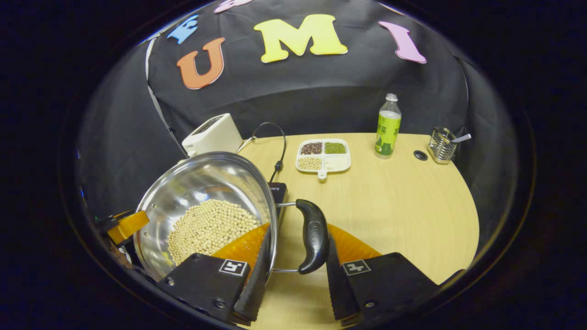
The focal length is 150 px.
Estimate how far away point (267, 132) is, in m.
0.726
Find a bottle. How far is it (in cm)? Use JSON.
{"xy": [390, 113], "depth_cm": 29.9}
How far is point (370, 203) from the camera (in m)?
0.297
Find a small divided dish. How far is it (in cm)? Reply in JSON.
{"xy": [335, 161], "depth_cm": 41.2}
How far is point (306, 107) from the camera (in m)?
0.608
